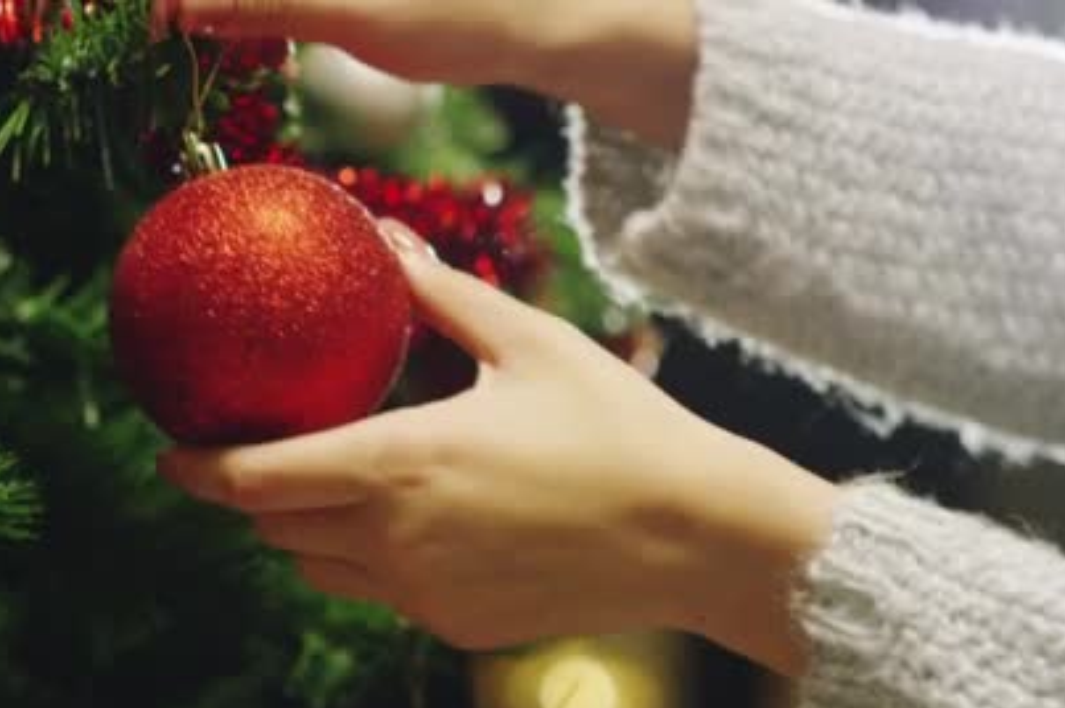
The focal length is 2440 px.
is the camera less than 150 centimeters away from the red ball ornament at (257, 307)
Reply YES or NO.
YES.
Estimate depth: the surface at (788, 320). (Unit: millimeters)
Estimated at 693 millimeters.
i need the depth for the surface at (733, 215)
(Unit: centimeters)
Depth: 68.4 centimeters.
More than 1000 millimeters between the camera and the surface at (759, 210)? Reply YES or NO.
NO.
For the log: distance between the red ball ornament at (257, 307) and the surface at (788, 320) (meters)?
Straight line: 0.161 meters.
